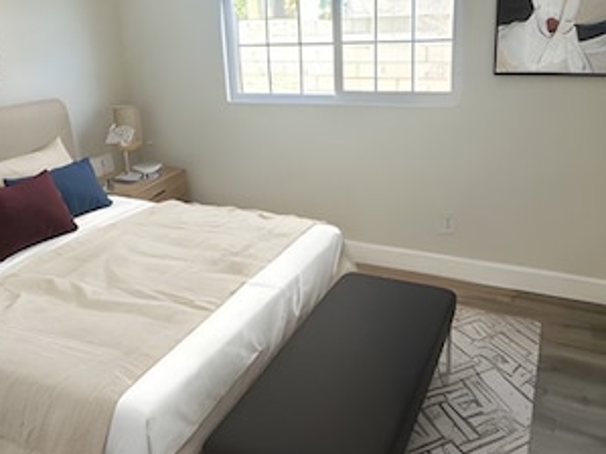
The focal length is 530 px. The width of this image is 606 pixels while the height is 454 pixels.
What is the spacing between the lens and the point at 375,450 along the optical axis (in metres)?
1.52

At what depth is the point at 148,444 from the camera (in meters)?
1.52

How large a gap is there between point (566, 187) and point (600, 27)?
87 centimetres

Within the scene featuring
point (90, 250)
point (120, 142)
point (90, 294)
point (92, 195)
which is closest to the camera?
point (90, 294)

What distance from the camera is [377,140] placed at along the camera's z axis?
3381 millimetres

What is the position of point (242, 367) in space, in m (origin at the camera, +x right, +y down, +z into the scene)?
(-0.21, 0.48, 1.87)

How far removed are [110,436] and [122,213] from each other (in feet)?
5.53

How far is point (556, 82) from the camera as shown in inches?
111

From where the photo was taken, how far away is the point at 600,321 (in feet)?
9.69

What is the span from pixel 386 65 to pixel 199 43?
135 cm

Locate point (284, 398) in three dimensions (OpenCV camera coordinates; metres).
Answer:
(-0.06, 0.53, 1.71)

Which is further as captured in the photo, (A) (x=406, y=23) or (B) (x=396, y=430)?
(A) (x=406, y=23)

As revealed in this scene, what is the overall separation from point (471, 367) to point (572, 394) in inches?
17.1

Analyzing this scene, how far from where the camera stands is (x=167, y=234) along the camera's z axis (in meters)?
2.67

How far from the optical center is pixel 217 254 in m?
2.42

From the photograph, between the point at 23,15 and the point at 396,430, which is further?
the point at 23,15

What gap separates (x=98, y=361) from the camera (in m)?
1.69

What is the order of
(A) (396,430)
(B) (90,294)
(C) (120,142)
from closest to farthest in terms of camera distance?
(A) (396,430), (B) (90,294), (C) (120,142)

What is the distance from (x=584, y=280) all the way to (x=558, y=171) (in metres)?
0.67

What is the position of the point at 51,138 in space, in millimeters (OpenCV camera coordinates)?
(-1609, -576, 3342)

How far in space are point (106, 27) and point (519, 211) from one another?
3119 millimetres

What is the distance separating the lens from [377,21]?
10.5ft

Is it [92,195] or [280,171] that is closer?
[92,195]
